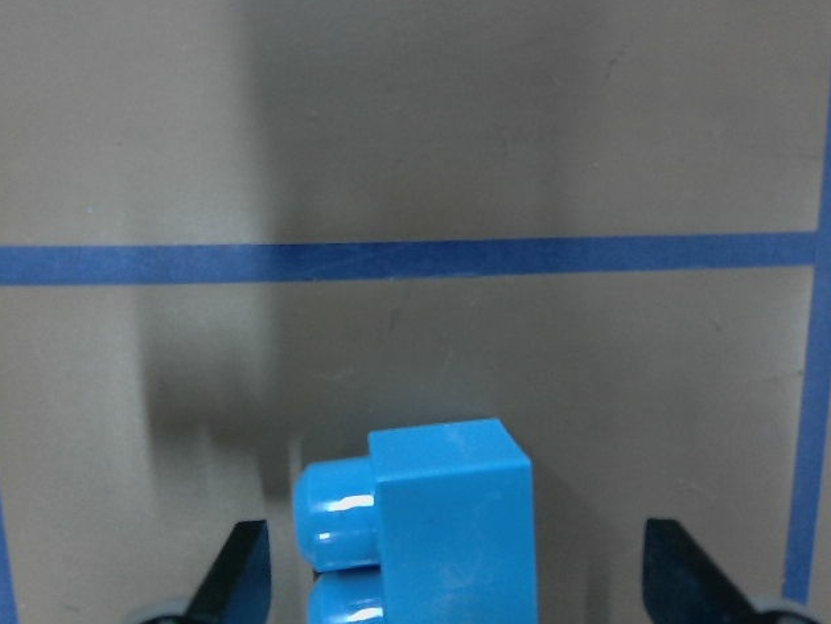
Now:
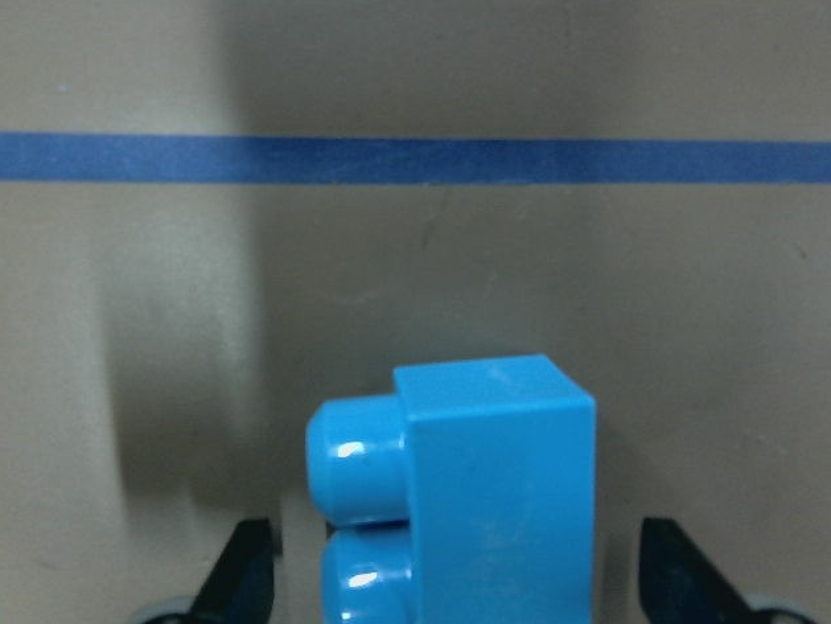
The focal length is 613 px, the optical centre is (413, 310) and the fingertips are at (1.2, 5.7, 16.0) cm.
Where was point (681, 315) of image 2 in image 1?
[613, 381]
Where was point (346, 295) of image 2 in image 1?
[327, 371]
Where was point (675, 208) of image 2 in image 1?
[604, 292]
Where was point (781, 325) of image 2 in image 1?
[702, 388]
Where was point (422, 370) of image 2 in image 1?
[392, 434]
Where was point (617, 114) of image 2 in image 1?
[550, 217]
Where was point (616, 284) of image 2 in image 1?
[556, 357]
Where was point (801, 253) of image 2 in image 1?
[716, 327]
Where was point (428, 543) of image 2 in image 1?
[396, 586]
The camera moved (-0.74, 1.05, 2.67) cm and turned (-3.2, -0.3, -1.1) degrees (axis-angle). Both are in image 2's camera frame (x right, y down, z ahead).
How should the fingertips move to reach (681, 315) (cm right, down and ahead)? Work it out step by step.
Match in image 1: (613, 381)
Lens distortion: small
With the camera's turn undone = (613, 381) rotated by (3.2, 0.3, 1.1) degrees = (614, 350)
Parallax in x = 614 - 681 = -67 px
Pixels from centre = 614 - 413 = 201 px
Depth = (focal length · move right - pixels from centre · move ahead) / parallax = (613 · (-0.74) - 201 · 2.67) / (-67) = (-453.62 - 536.67) / (-67) = -990.29 / (-67) = 14.8 cm
Right of the camera = (x - centre x) · depth / focal length = (681 - 413) · 14.8 / 613 = 6.5 cm
Down from the camera = (y - centre y) · depth / focal length = (315 - 310) · 14.8 / 613 = 0.1 cm
Offset = (right, down, depth) - fingertips = (6.5, 0.1, 14.8) - (1.2, 5.7, 16.0) = (5.3, -5.6, -1.2) cm
Between the fingers? no
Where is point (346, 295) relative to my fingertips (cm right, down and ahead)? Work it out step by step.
Match in image 1: (327, 371)
Lens distortion: small
With the camera's turn undone = (327, 371) rotated by (3.2, 0.3, 1.1) degrees = (330, 335)
Parallax in y = 335 - 295 = 40 px
Pixels from centre = 335 - 310 = 25 px
Depth = (focal length · move down - pixels from centre · move ahead) / parallax = (613 · 1.05 - 25 · 2.67) / 40 = (643.65 - 66.75) / 40 = 576.9 / 40 = 14.4 cm
Right of the camera = (x - centre x) · depth / focal length = (346 - 413) · 14.4 / 613 = -1.6 cm
Down from the camera = (y - centre y) · depth / focal length = (295 - 310) · 14.4 / 613 = -0.4 cm
Offset = (right, down, depth) - fingertips = (-1.6, -0.4, 14.4) - (1.2, 5.7, 16.0) = (-2.8, -6.1, -1.6) cm
Between the fingers? no
